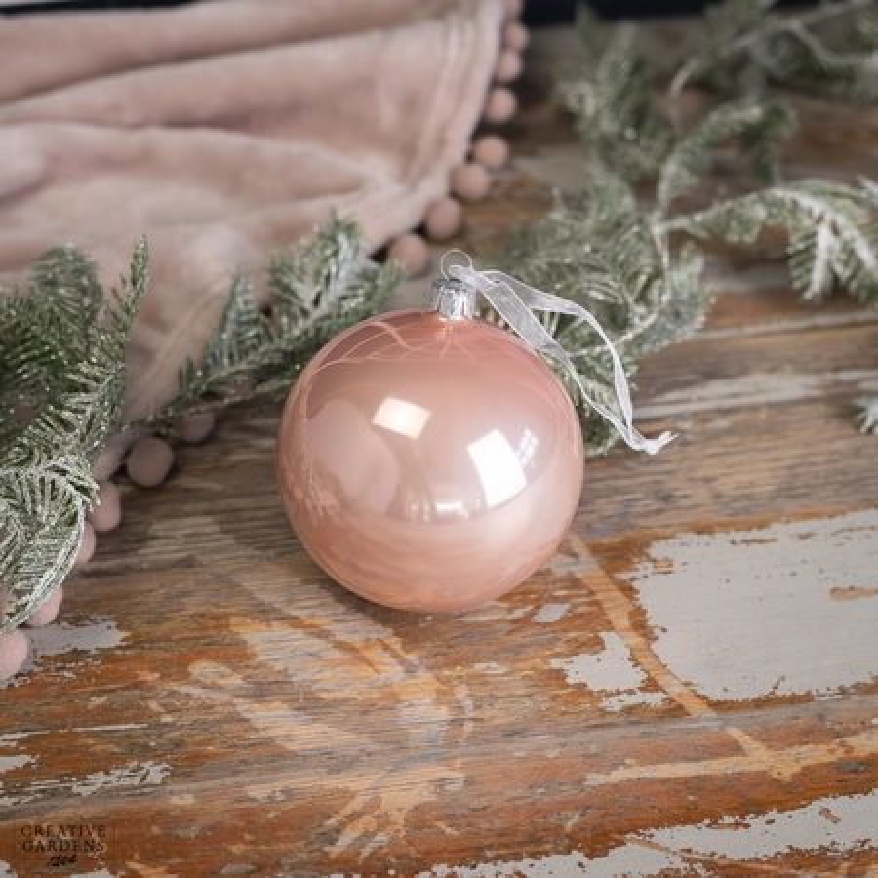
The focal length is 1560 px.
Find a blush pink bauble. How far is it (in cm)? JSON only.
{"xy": [430, 457], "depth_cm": 50.0}
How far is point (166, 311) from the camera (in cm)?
66.1
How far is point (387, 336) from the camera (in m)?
0.523
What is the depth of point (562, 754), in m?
0.513
